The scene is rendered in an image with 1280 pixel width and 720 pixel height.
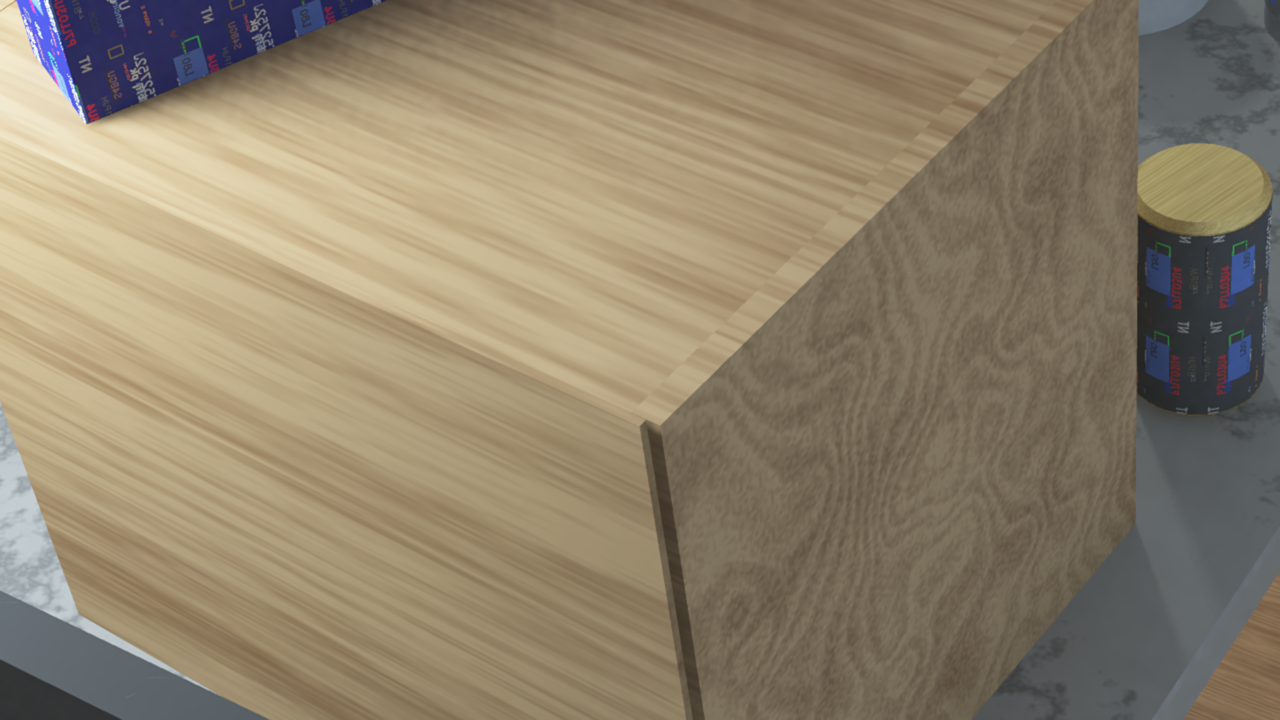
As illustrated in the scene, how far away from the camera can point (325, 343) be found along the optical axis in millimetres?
1019

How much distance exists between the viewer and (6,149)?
1087 millimetres

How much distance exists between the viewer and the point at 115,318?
111.6cm

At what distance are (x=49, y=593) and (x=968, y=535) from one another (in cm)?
46.7

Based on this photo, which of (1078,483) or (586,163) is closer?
(586,163)

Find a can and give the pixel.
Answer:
(1202, 278)

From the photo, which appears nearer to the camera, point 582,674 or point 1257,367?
point 582,674

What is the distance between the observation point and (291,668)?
1.21 metres

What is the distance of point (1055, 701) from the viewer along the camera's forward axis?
122.2 cm

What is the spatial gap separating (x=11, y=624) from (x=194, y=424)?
1.088ft

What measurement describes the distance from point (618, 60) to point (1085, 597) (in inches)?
14.28

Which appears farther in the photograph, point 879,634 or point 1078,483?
point 1078,483

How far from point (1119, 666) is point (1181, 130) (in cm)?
38.7

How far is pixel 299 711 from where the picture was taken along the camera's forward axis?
4.053 ft

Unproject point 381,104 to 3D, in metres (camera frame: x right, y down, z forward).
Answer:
(-0.100, -0.098, 1.070)

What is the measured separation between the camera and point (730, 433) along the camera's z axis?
957 mm

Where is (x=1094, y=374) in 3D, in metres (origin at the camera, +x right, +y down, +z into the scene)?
(0.196, 0.006, 1.195)

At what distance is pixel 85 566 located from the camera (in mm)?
1290
